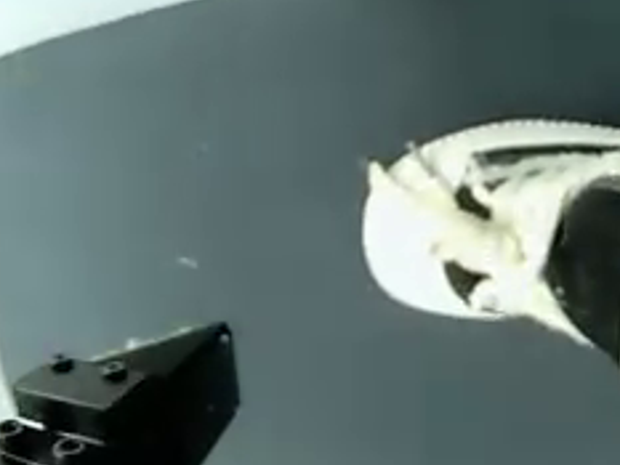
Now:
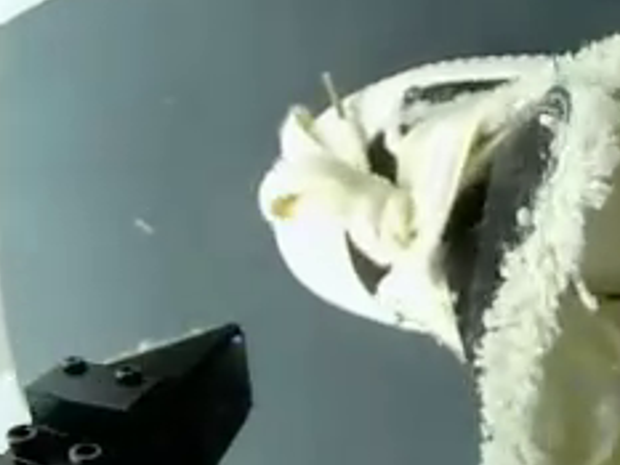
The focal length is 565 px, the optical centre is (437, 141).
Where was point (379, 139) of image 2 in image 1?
[464, 190]
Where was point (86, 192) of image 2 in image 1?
[107, 236]
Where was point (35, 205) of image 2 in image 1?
[37, 251]
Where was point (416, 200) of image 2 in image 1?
[522, 236]
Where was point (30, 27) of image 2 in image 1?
[11, 71]
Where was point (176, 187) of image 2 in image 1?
[220, 226]
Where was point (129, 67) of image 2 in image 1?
[151, 118]
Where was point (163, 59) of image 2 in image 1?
[194, 111]
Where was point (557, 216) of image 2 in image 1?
out of view
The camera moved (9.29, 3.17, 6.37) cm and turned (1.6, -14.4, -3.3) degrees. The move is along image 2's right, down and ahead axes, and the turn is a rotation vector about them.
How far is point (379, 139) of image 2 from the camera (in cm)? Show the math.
In image 1: (464, 190)
Lens distortion: small
Corrected for the turn = (464, 190) rotated by (-1.6, 14.4, 3.3) degrees = (608, 214)
Shift in x = 608 − 379 = 229 px
Pixels from centre = 608 − 437 = 171 px
Depth = (focal length × move right − pixels from centre × move ahead) / shift = (565 × 9.29 − 171 × 6.37) / 229 = (5248.85 − 1089.27) / 229 = 4159.58 / 229 = 18.2 cm
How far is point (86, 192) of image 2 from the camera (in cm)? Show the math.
In image 1: (107, 236)
Lens distortion: too large to triangulate
Depth by eye ≈ 32.7 cm
